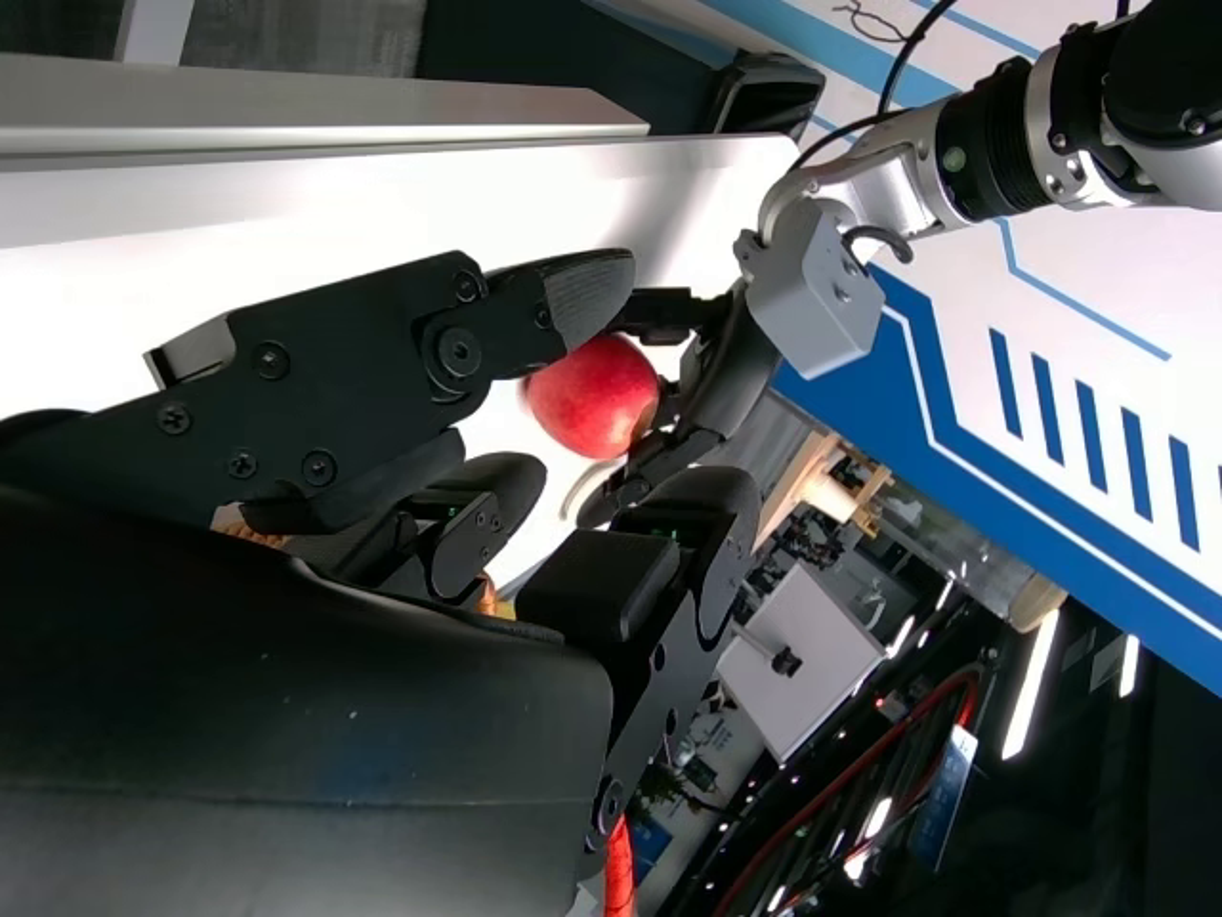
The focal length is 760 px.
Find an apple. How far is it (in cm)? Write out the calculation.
Position in the image: (594, 400)
Endpoints: (553, 438), (640, 351)
Span in pixels = sqrt((640 - 553)^2 + (438 - 351)^2) = 123 px
True span: about 7.4 cm
Distance = focal length * true span / span in pixels = 760 * 7.4 / 123 = 45.7 cm
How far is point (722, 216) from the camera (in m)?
0.533
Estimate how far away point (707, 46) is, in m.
0.875
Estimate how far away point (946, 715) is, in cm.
324.8
